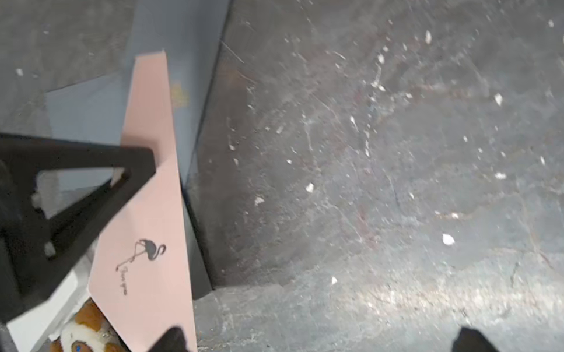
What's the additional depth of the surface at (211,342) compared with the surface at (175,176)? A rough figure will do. About 17 cm
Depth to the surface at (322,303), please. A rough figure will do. About 34 cm
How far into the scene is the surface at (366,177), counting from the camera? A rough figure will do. About 30 cm
